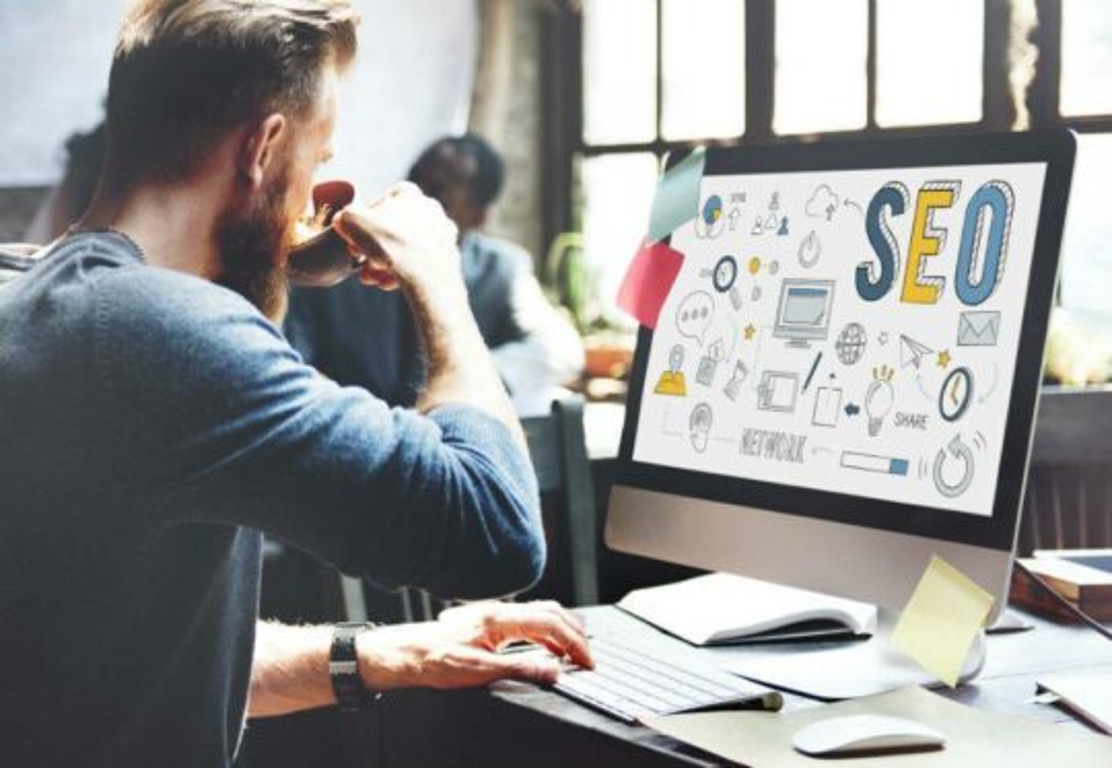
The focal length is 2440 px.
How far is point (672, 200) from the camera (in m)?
2.22
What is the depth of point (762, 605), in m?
2.17
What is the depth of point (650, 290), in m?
2.22
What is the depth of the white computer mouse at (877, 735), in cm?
175.4
